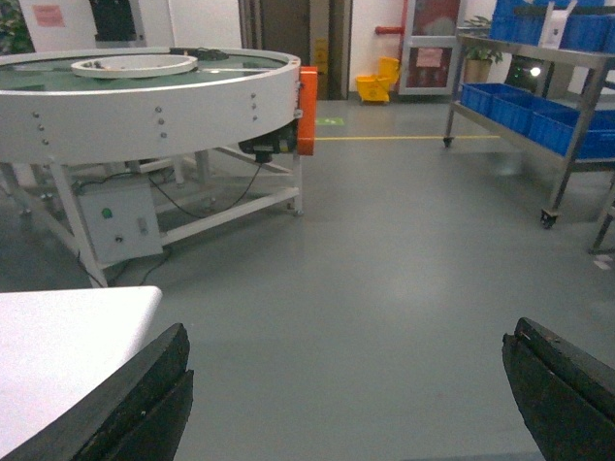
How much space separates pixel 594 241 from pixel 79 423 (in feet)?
7.853

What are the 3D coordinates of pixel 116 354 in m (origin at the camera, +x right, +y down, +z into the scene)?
(-0.199, 0.130, 0.410)

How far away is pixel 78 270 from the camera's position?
6.055 ft

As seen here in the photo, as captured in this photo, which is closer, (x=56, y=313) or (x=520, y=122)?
(x=56, y=313)

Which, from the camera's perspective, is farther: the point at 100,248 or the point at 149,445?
the point at 100,248

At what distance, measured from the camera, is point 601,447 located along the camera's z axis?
0.232 feet

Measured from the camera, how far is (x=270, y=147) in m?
1.980

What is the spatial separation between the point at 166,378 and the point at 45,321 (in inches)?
18.32

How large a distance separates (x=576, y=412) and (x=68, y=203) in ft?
5.388

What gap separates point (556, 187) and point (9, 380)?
94.36 inches

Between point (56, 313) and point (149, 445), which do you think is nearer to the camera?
point (149, 445)

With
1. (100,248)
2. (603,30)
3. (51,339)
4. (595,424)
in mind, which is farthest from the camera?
(603,30)

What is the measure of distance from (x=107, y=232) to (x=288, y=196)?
0.981m

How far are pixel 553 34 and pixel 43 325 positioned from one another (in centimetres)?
279.3

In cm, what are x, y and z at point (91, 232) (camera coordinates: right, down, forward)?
(-82.1, 0.8, 150.8)

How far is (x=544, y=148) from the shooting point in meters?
2.196

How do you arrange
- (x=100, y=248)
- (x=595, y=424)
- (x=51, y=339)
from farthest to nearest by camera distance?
(x=100, y=248) > (x=51, y=339) > (x=595, y=424)

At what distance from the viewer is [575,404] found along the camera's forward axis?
0.076 metres

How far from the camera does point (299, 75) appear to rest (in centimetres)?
190.6

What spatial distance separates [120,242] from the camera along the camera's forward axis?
1571mm

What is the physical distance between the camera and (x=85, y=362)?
0.402 metres

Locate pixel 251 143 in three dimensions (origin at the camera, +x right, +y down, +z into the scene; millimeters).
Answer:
(-276, -435, 1972)

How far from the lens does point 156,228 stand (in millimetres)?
1606
